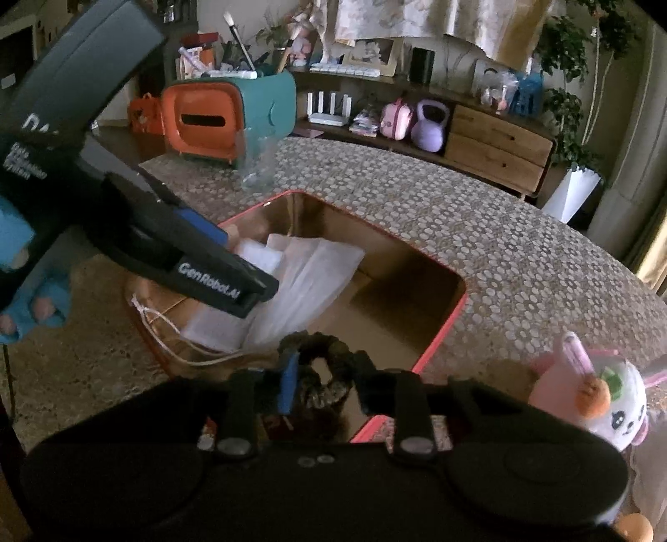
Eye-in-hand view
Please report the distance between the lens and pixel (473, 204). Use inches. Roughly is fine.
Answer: 17 inches or so.
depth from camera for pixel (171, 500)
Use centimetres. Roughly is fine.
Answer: 4 centimetres, roughly.
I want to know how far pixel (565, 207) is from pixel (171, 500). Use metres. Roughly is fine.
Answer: It's about 1.75 metres.
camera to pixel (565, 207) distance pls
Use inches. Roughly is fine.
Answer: It's roughly 47 inches from the lens.
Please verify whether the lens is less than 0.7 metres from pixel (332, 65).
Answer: no
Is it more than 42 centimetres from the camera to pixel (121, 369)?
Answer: no
